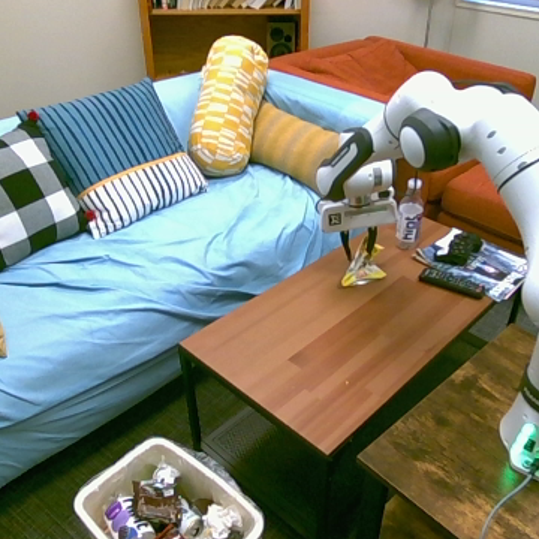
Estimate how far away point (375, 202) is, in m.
1.453
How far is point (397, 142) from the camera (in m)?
1.109
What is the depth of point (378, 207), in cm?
147.5
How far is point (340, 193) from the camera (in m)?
1.285
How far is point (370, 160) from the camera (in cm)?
116.6
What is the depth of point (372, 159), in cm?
116.0
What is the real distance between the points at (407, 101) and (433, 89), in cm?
5.5
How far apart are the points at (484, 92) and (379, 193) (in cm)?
51.7
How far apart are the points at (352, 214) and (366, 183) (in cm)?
18.2
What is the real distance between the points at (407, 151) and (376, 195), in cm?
30.9
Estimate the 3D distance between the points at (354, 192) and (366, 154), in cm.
16.0
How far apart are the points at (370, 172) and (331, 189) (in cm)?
9.4
